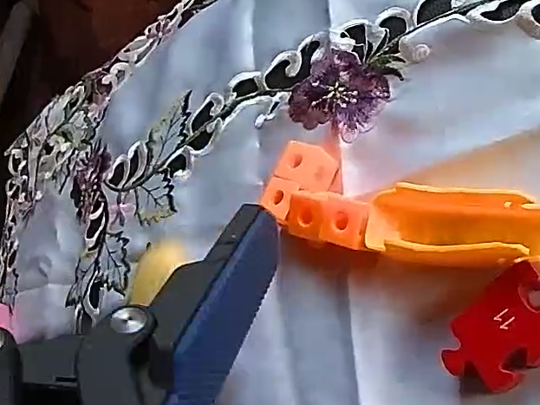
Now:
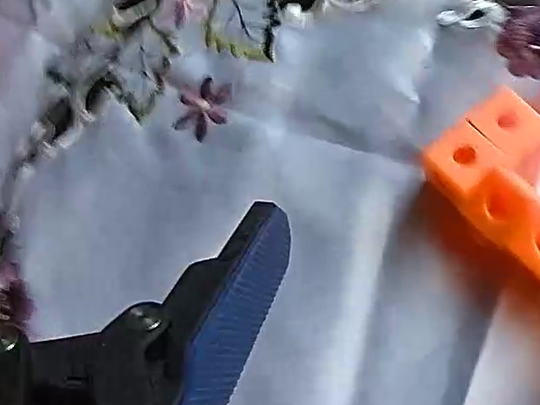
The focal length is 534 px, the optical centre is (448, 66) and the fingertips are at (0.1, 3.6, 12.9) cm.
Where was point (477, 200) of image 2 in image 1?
[293, 220]
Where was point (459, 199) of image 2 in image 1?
[286, 226]
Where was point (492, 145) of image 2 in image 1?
[290, 181]
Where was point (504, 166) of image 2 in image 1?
[299, 190]
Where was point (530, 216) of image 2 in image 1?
[325, 210]
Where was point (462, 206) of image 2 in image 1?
[290, 230]
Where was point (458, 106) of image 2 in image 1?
[272, 170]
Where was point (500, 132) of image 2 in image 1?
[294, 170]
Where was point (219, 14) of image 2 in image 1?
[141, 202]
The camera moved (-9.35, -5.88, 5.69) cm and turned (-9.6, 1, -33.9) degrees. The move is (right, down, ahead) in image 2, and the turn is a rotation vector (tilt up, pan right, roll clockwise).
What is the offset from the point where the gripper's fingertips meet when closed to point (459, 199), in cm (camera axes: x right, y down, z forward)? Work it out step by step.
In image 1: (286, 226)
Lens distortion: too large to triangulate
Estimated depth ≈ 16.3 cm
Right of the camera ≈ 0.4 cm
Down from the camera ≈ 4.2 cm
From the fingertips = (right, down, depth) - fingertips = (0.4, 4.2, 16.3) - (0.1, 3.6, 12.9) = (0.3, 0.6, 3.4) cm
Between the fingers? no
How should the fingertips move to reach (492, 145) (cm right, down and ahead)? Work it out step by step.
In image 1: (290, 181)
Lens distortion: small
With the camera's turn undone = (290, 181) rotated by (9.6, -1, 33.9) degrees = (270, -14)
Shift in x = 270 - 492 = -222 px
Pixels from centre = 270 - 448 = -178 px
Depth = (focal length × move right - pixels from centre × move ahead) / shift = (534 × (-9.35) - (-178) × 5.69) / (-222) = (-4992.9 - (-1012.82)) / (-222) = -3980.08 / (-222) = 17.9 cm
Right of the camera = (x - centre x) × depth / focal length = (492 - 448) × 17.9 / 534 = 1.5 cm
Down from the camera = (y - centre y) × depth / focal length = (145 - 66) × 17.9 / 534 = 2.6 cm
From the fingertips = (right, down, depth) - fingertips = (1.5, 2.6, 17.9) - (0.1, 3.6, 12.9) = (1.4, -1.0, 5.0) cm
Between the fingers? no
